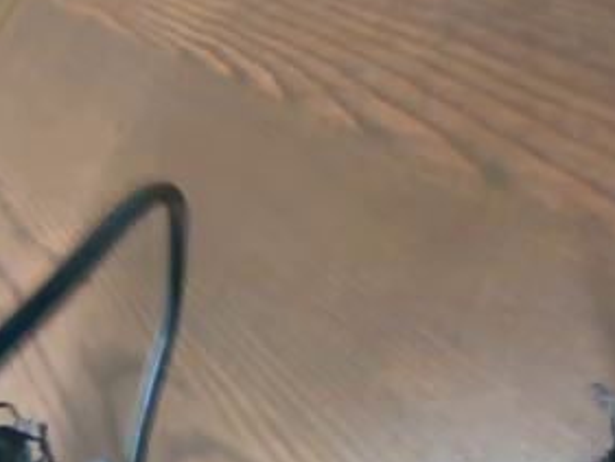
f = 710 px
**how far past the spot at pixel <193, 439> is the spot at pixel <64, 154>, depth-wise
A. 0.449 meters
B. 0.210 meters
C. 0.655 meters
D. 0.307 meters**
B

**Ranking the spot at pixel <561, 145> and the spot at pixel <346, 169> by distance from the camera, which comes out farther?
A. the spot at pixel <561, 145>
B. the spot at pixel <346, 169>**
B

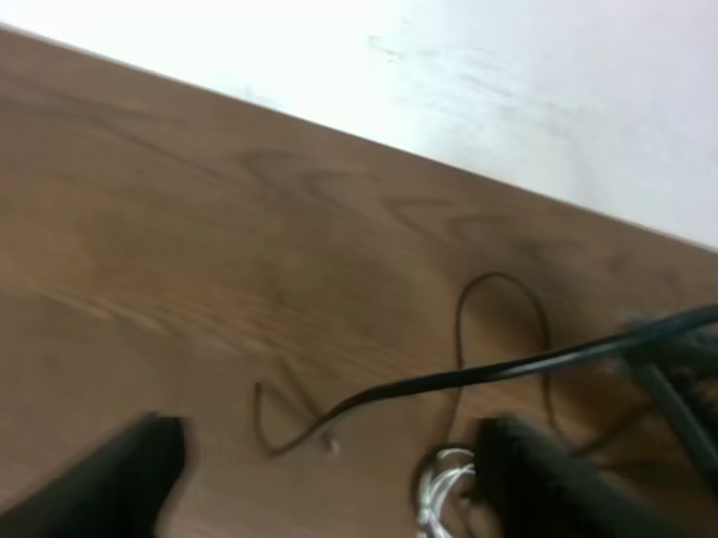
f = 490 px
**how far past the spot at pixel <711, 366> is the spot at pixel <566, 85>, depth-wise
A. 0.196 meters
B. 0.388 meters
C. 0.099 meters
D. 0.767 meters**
B

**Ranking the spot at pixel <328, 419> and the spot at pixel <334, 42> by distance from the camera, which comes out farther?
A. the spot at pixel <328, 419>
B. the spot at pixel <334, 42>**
B

